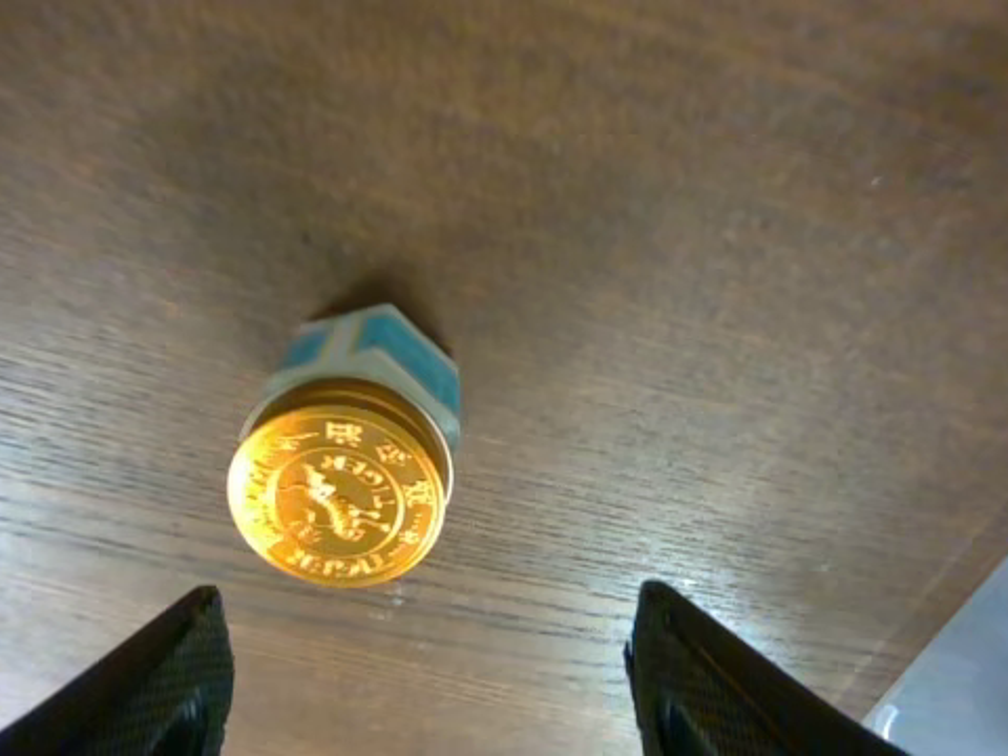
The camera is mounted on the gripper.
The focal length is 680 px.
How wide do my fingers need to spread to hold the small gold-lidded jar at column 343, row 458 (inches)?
1.4 inches.
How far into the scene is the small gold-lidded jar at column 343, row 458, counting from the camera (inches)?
4.5 inches.
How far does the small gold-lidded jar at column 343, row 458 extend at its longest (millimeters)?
58 millimeters.
